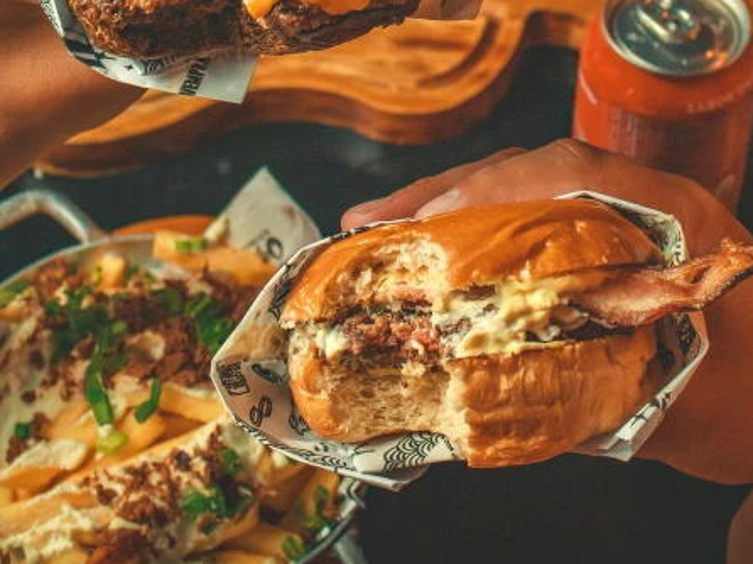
how far away is pixel (340, 183) from the camera in this shot
Round it. -> about 31 inches
Can you tell if the red soda can at (672, 78) is closer to the camera than the paper burger wrapper at (414, 451)? Write 1 for yes and 0 for no. -> 0
I'm wondering how far pixel (493, 88) is from the red soda can at (672, 78). Round it. -> about 6 inches
depth of pixel (586, 534)
Round it. -> about 27 inches
What depth would a depth sensor at the camera report for pixel (39, 534)? Round it. -> about 24 inches
